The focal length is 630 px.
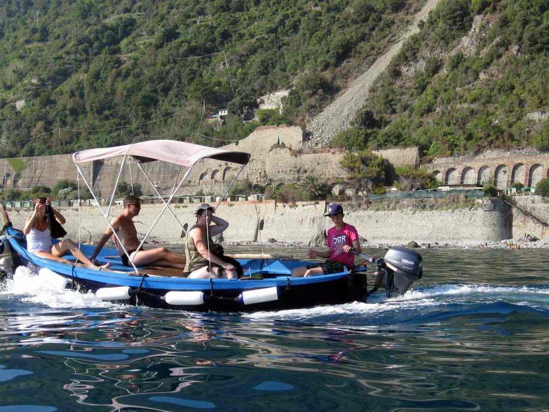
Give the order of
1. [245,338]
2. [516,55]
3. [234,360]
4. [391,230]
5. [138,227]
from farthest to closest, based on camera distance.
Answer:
[516,55]
[138,227]
[391,230]
[245,338]
[234,360]

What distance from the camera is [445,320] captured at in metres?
7.76

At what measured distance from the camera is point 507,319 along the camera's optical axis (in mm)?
7592

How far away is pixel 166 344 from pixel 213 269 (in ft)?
9.44

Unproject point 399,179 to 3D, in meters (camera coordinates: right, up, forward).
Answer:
(8.89, 1.87, 44.96)

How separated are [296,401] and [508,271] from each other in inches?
484

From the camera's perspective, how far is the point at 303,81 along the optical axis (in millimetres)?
69860

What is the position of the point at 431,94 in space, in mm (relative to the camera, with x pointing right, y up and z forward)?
(14035, 9921, 56590)

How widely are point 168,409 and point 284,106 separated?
6627 cm

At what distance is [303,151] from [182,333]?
155 feet

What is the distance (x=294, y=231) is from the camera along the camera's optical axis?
40.2 m

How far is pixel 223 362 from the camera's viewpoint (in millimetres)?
5682

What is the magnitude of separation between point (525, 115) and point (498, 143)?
320cm

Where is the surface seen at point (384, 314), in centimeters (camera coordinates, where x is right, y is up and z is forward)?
(141, -140, 816)

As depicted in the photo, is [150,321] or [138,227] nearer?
[150,321]

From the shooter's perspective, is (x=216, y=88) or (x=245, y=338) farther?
(x=216, y=88)

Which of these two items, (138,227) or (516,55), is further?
(516,55)

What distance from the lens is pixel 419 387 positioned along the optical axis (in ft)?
15.6

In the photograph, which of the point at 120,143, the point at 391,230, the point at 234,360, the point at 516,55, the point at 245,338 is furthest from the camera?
the point at 120,143

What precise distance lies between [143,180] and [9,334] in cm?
5582

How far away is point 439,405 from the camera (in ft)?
14.2

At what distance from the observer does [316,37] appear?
256 feet

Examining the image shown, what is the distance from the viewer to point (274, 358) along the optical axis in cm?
579
